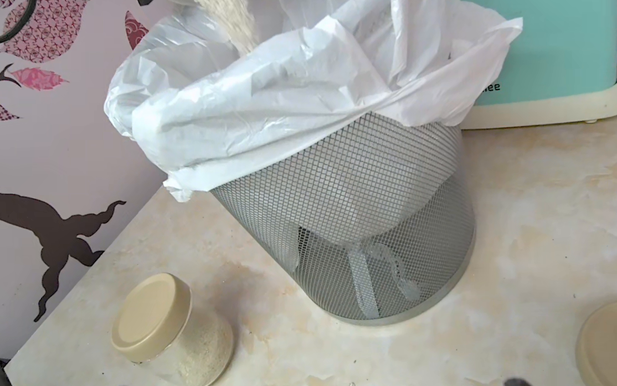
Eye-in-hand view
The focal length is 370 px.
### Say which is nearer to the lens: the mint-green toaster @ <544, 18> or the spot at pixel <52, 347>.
the mint-green toaster @ <544, 18>

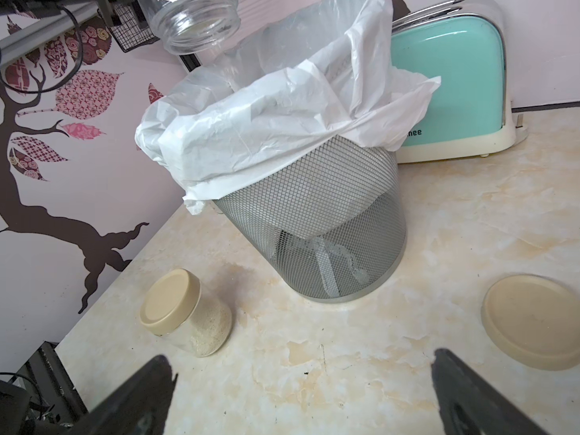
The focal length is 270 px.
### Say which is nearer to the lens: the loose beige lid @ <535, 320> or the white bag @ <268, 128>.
the white bag

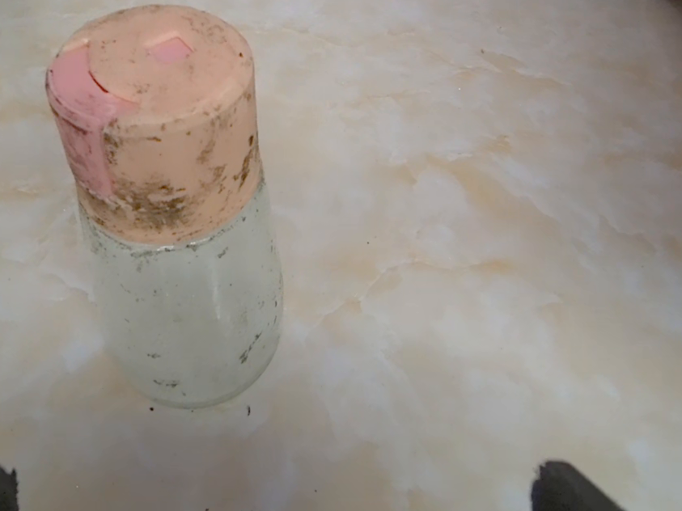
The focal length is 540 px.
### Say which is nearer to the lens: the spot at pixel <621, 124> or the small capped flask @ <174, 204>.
the small capped flask @ <174, 204>

